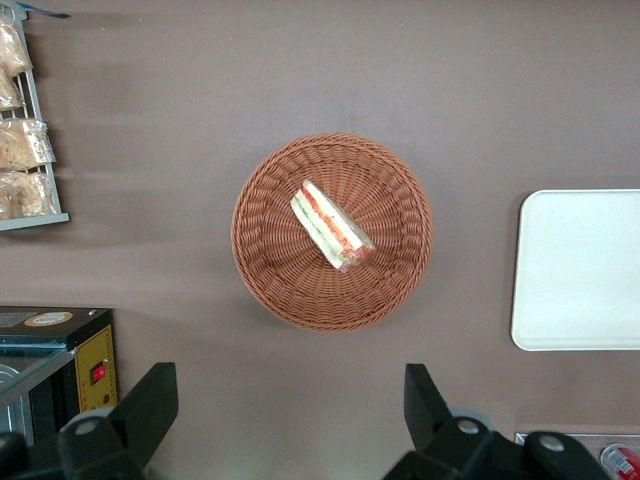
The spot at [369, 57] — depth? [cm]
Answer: About 57.4 centimeters.
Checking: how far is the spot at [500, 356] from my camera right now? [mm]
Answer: 653 millimeters, roughly.
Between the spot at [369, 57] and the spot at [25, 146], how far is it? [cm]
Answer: About 52.0 centimeters, straight-line.
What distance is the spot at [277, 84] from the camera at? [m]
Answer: The depth is 0.582 meters.
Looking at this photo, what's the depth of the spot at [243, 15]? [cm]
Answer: The spot at [243, 15] sits about 56.7 centimeters away.
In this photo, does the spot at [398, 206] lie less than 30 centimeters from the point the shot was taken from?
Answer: No
